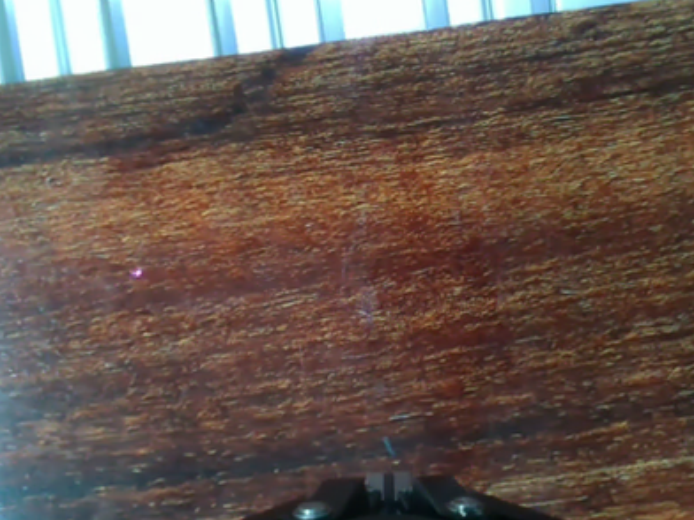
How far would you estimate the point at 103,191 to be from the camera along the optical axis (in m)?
0.307

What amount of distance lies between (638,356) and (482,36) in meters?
0.135

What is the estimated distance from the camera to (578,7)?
11.55 inches

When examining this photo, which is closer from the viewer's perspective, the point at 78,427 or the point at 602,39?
the point at 602,39

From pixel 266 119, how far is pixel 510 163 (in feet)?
0.305

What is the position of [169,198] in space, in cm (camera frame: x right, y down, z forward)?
(-6.6, -2.3, 30.5)

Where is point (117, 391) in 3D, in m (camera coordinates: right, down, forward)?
(-0.087, 0.050, 0.312)

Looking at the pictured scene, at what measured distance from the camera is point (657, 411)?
0.991 feet

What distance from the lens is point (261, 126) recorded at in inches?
11.87

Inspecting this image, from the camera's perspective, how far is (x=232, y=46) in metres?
0.301

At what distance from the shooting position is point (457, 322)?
0.304 meters

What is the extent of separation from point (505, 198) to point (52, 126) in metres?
0.170

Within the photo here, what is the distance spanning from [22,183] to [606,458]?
245 mm

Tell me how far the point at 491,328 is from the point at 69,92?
0.180 metres

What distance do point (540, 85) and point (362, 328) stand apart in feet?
0.371

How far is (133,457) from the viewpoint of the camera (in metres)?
0.314

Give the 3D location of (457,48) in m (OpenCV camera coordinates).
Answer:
(0.041, -0.078, 0.295)

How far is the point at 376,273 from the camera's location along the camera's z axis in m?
0.303

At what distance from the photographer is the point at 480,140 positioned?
0.976ft
